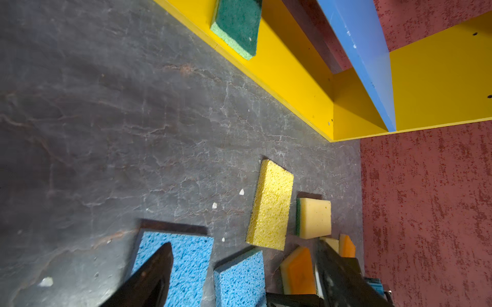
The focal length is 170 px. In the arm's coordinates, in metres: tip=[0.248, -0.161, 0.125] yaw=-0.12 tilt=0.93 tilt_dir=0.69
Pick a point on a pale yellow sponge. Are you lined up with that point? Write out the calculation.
Pale yellow sponge: at (267, 230)
Spot straight below the gripper: (164, 219)
Offset right in the picture ≈ 0.144 m
Offset up in the picture ≈ -0.034 m
Picture right, in the arm's axes = (cos(yaw), sin(yaw)) = (cos(-0.12), sin(-0.12)) = (0.993, -0.120)
Picture up, in the arm's axes = (-sin(yaw), cos(yaw)) = (0.120, 0.993)
Move = offset right × picture right + offset up × picture up = 0.144 × (0.993, -0.120) + (-0.034) × (0.120, 0.993) = (0.139, -0.051) m
Goal = tip + move = (0.248, -0.161) + (0.139, -0.051) = (0.387, -0.212) m
Length of the move = √(0.139² + (-0.051)²) = 0.148 m
Lined up (within 0.02 m)? 0.148 ≥ 0.02, so no
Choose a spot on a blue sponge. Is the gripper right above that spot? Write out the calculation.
Blue sponge: at (239, 276)
Spot straight below the gripper: (164, 219)
Offset right in the picture ≈ 0.093 m
Offset up in the picture ≈ -0.077 m
Picture right, in the arm's axes = (cos(yaw), sin(yaw)) = (cos(-0.12), sin(-0.12)) = (0.993, -0.120)
Picture up, in the arm's axes = (-sin(yaw), cos(yaw)) = (0.120, 0.993)
Move = offset right × picture right + offset up × picture up = 0.093 × (0.993, -0.120) + (-0.077) × (0.120, 0.993) = (0.083, -0.088) m
Goal = tip + move = (0.248, -0.161) + (0.083, -0.088) = (0.331, -0.249) m
Length of the move = √(0.083² + (-0.088)²) = 0.121 m
Lined up (within 0.02 m)? 0.121 ≥ 0.02, so no
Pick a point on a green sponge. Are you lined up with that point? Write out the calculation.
Green sponge: at (236, 14)
Spot straight below the gripper: (164, 219)
Offset right in the picture ≈ 0.067 m
Offset up in the picture ≈ 0.247 m
Picture right, in the arm's axes = (cos(yaw), sin(yaw)) = (cos(-0.12), sin(-0.12)) = (0.993, -0.120)
Picture up, in the arm's axes = (-sin(yaw), cos(yaw)) = (0.120, 0.993)
Move = offset right × picture right + offset up × picture up = 0.067 × (0.993, -0.120) + 0.247 × (0.120, 0.993) = (0.096, 0.237) m
Goal = tip + move = (0.248, -0.161) + (0.096, 0.237) = (0.344, 0.076) m
Length of the move = √(0.096² + 0.237²) = 0.256 m
Lined up (within 0.02 m)? 0.256 ≥ 0.02, so no
